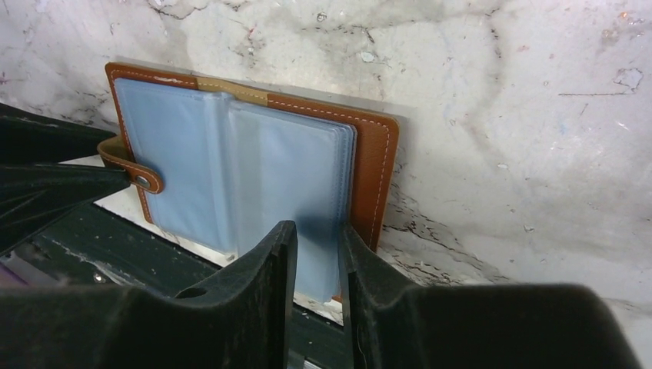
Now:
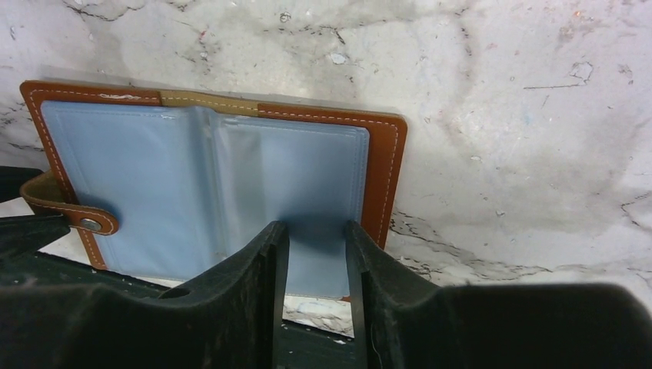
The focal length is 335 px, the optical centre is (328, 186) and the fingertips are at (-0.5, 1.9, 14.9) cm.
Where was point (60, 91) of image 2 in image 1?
[129, 72]
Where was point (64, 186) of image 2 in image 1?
[129, 148]
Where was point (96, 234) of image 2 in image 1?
[146, 192]
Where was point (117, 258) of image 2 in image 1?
[159, 216]
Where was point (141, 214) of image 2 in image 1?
[178, 179]
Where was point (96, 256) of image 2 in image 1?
[147, 209]
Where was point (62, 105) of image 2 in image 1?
[127, 82]
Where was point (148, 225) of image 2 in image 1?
[182, 190]
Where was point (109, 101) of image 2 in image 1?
[161, 83]
